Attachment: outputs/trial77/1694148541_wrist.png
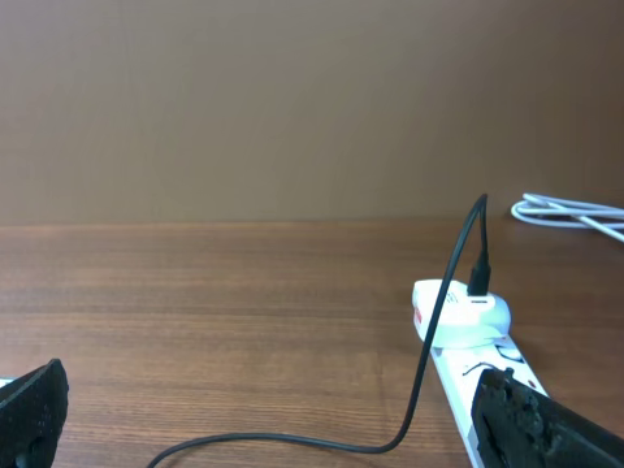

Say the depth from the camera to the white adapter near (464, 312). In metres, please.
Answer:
0.342 meters.
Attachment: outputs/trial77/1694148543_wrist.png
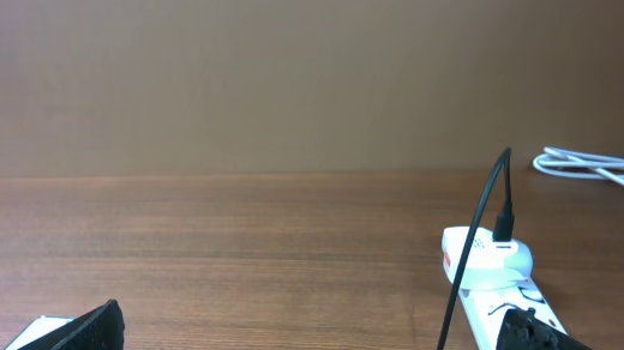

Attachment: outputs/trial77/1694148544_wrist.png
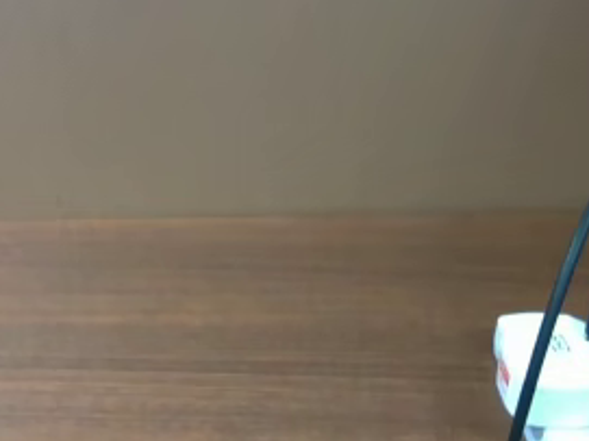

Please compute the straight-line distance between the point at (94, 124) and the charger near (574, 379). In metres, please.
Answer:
0.440 meters.
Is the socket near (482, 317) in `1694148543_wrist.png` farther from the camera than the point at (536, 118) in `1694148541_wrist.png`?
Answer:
No.
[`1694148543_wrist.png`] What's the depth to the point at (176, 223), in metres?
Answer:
0.511 meters.
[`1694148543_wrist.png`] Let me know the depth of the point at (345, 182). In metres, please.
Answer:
0.600 meters.
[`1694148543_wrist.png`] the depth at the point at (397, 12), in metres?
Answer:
0.535 meters.
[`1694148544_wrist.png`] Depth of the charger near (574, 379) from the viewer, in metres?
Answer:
0.331 meters.
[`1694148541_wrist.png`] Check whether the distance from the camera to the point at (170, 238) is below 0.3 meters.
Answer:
No.
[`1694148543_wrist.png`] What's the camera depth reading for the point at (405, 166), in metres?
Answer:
0.631 meters.
